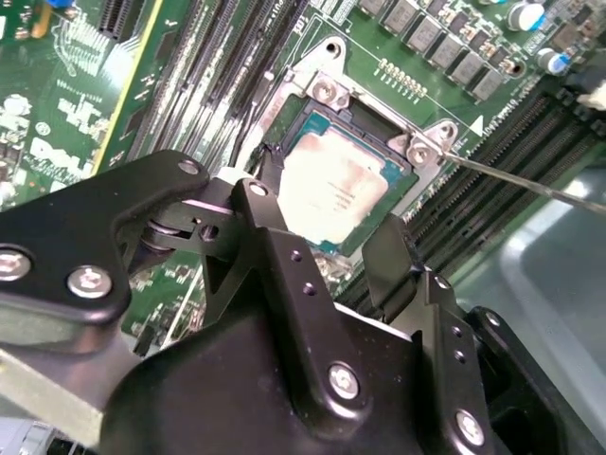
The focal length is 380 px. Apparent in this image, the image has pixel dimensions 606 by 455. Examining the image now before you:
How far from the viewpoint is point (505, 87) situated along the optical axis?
143 mm

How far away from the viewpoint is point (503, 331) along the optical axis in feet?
0.378

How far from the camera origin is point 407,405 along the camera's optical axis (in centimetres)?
7.6

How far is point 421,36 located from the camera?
0.128 metres

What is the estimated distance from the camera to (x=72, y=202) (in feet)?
0.248

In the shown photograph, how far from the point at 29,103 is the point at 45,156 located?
0.88 inches

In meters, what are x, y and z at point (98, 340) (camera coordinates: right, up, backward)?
(-0.033, -0.019, -0.061)

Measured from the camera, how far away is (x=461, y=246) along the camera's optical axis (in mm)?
181

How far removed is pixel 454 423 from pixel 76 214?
0.269 feet

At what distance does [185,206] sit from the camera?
10.2 cm

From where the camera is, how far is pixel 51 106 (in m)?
0.147

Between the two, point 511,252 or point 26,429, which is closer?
point 511,252

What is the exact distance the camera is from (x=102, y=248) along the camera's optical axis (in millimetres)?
69

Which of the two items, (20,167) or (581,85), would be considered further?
(20,167)

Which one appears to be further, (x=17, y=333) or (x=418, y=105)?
(x=418, y=105)

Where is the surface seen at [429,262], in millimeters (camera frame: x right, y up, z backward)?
(64, -19, -187)

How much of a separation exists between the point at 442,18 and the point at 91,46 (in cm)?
12.6

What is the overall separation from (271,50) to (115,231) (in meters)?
0.092

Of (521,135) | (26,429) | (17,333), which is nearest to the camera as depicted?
(17,333)

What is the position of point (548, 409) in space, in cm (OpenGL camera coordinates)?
(6.2, -4.6, -9.3)

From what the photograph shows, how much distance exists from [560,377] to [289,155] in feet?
0.426

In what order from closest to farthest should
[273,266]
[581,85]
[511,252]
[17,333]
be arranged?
1. [17,333]
2. [273,266]
3. [581,85]
4. [511,252]

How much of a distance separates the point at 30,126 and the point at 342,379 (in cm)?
16.1
